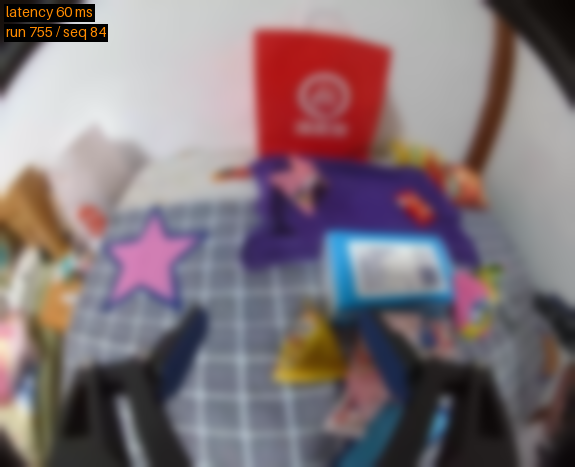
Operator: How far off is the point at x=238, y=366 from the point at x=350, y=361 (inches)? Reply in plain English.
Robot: Looks like 4.4 inches.
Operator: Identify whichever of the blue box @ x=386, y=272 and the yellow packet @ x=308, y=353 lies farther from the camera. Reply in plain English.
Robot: The blue box is further.
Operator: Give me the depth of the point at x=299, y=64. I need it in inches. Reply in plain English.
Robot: 9.9 inches or so.
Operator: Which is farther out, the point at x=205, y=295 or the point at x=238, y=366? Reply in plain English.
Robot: I'd go with the point at x=205, y=295.
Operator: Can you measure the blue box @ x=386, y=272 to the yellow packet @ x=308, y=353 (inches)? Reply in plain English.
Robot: The distance is about 4.2 inches.
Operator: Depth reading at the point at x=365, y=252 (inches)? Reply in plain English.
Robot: It's 8.5 inches away.
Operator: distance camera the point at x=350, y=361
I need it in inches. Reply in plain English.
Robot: 7.8 inches from the camera.
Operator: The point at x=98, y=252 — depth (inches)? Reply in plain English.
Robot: Estimated at 10.5 inches.
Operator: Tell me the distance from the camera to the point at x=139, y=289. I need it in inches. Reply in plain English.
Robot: Estimated at 9.4 inches.
